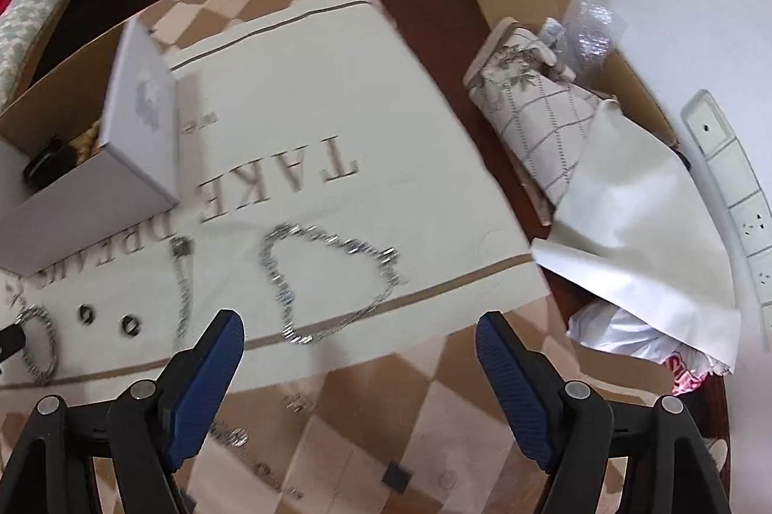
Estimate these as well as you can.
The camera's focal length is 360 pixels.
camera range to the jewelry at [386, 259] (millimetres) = 180
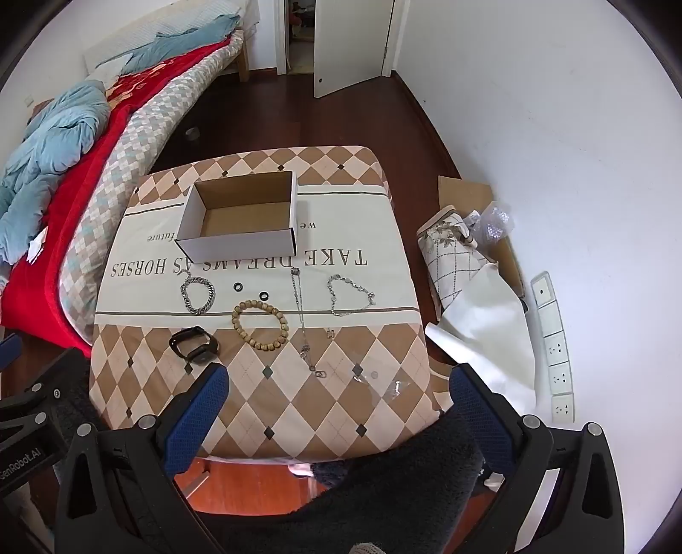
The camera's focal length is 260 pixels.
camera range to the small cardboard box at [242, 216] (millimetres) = 427
